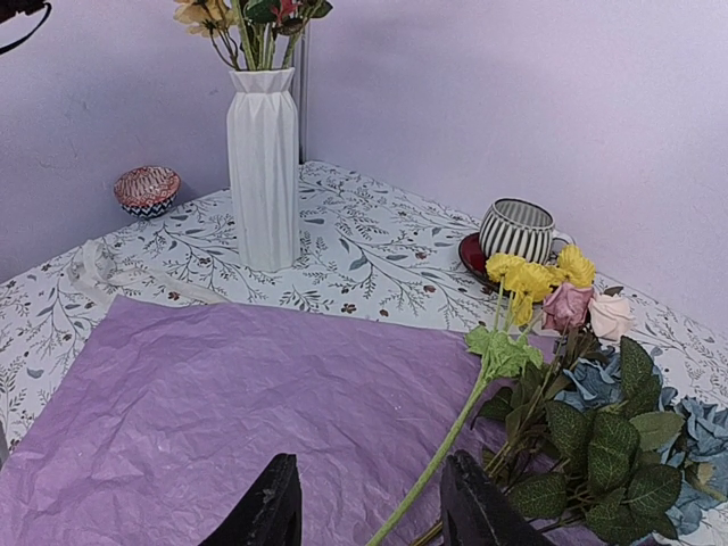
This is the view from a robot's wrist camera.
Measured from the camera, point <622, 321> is 26.4 centimeters away.
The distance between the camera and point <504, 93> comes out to 51.2 centimeters.
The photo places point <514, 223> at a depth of 44.5 centimeters.
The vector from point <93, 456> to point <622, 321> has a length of 44.4 centimeters.
